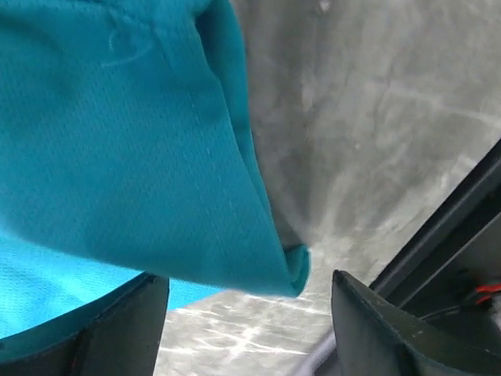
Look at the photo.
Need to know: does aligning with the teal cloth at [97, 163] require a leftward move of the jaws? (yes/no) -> Yes
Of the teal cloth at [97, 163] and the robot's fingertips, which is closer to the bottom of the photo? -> The robot's fingertips
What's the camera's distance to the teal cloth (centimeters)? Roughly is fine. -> ~10 cm
